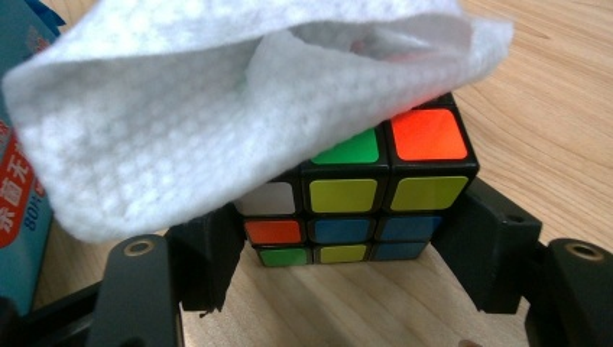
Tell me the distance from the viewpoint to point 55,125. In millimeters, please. Measured from the camera, point 55,125 is 62 mm away.
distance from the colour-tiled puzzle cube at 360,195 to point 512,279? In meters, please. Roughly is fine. The colour-tiled puzzle cube at 360,195 and point 512,279 are 0.04 m apart.
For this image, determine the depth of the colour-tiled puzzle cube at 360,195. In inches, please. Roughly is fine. The z-distance from the camera to the colour-tiled puzzle cube at 360,195 is 3 in.
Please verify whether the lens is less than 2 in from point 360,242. No.
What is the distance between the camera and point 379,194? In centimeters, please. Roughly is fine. In this image, the depth of point 379,194 is roughly 7 cm.
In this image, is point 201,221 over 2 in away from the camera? Yes.
